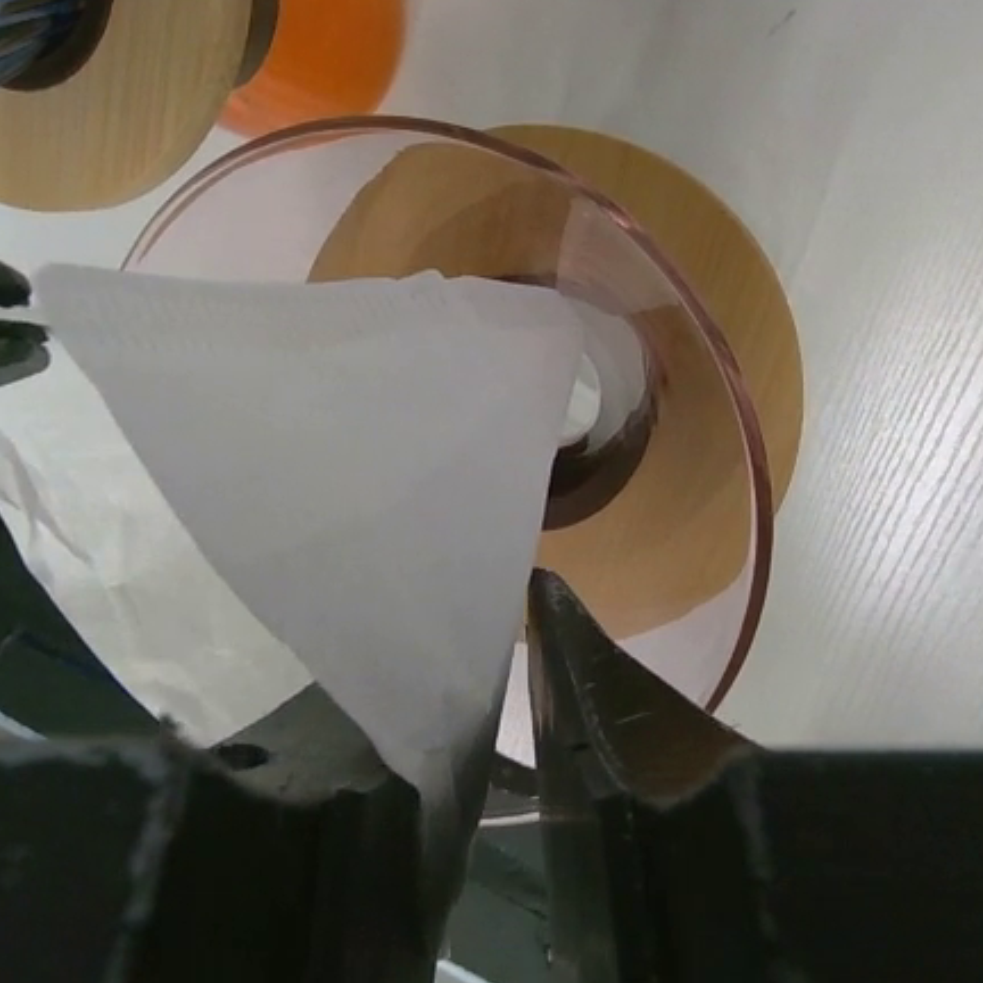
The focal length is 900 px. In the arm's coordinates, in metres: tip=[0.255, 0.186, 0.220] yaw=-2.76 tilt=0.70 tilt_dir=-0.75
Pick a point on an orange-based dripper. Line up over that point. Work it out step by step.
Orange-based dripper: pixel (333, 60)
Where the gripper would land: (573, 472)
Gap right in the image ≈ -0.108 m
Gap up in the image ≈ 0.107 m
Image right, in the arm's axes = (cos(yaw), sin(yaw)) = (cos(-2.76), sin(-2.76)) = (-0.928, -0.372)
Image up, in the arm's axes = (-sin(yaw), cos(yaw)) = (0.372, -0.928)
Move = gap right * image right + gap up * image up = -0.108 * (-0.928, -0.372) + 0.107 * (0.372, -0.928) = (0.140, -0.059) m
Target = tip + move = (0.255, 0.186) + (0.140, -0.059) = (0.395, 0.127) m
Distance to move = sqrt(0.140^2 + (-0.059)^2) = 0.152 m
Lined up to begin with (within 0.02 m)? 0.152 >= 0.02, so no
